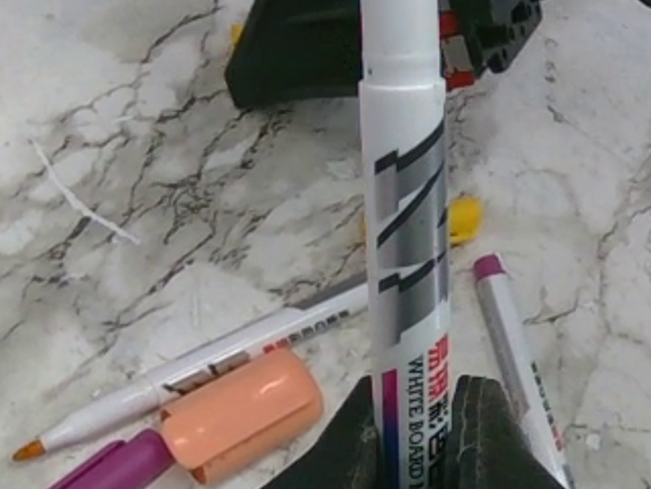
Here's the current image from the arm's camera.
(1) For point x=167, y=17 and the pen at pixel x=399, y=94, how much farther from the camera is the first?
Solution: Seen from the camera, point x=167, y=17 lies further off than the pen at pixel x=399, y=94 by about 20.7 cm.
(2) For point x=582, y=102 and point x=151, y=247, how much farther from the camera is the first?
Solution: Seen from the camera, point x=582, y=102 lies further off than point x=151, y=247 by about 8.4 cm.
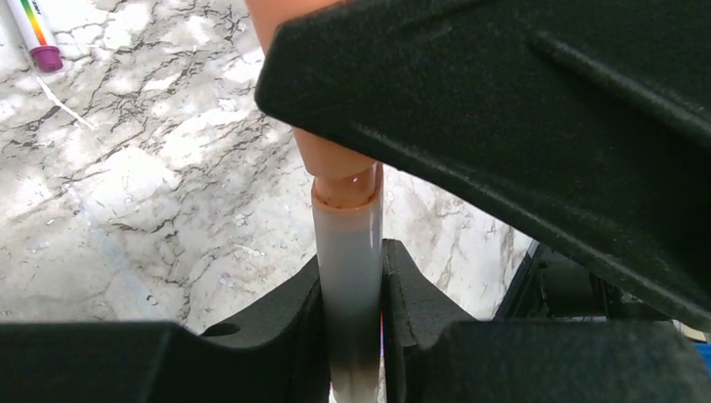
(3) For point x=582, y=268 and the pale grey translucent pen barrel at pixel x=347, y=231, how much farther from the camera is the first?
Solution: Seen from the camera, point x=582, y=268 lies further off than the pale grey translucent pen barrel at pixel x=347, y=231 by about 35.2 cm.
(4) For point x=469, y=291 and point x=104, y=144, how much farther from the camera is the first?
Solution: Seen from the camera, point x=469, y=291 lies further off than point x=104, y=144 by about 17.9 cm.
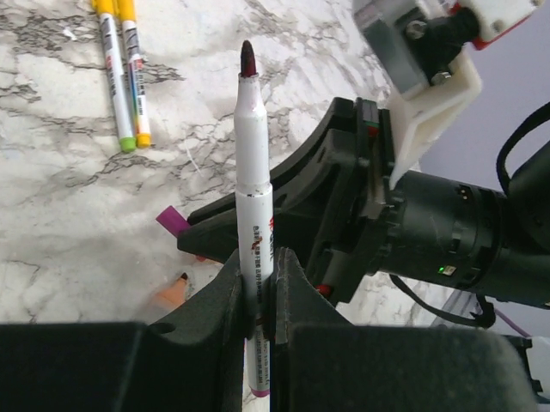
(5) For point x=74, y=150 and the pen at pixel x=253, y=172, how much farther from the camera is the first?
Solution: Seen from the camera, point x=74, y=150 lies further off than the pen at pixel x=253, y=172 by about 14.4 cm.
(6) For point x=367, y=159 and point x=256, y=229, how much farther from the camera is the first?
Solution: Seen from the camera, point x=367, y=159 lies further off than point x=256, y=229 by about 4.8 cm.
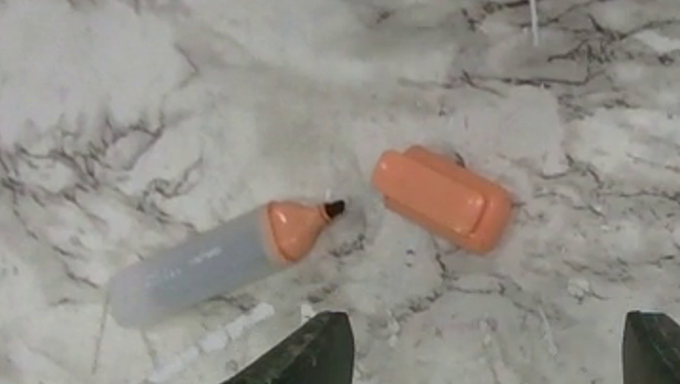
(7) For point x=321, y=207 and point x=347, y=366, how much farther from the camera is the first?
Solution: Seen from the camera, point x=321, y=207 lies further off than point x=347, y=366 by about 14.9 cm.
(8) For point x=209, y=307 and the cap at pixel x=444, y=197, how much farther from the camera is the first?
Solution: Seen from the camera, point x=209, y=307 lies further off than the cap at pixel x=444, y=197 by about 6.4 cm.
